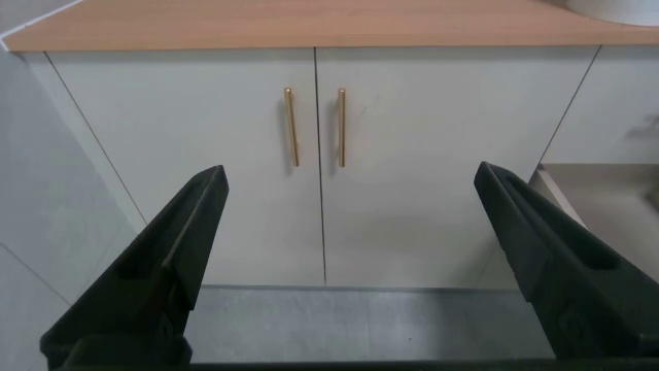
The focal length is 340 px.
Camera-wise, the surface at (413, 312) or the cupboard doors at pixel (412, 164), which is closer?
Looks like the cupboard doors at pixel (412, 164).
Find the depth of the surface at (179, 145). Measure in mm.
617 mm or so.
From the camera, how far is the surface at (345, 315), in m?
Looks like 1.020 m.
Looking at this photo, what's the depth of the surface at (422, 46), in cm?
The surface at (422, 46) sits about 47.3 cm away.
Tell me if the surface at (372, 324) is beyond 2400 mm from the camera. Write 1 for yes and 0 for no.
0
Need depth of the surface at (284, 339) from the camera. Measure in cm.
Its depth is about 97.7 cm.
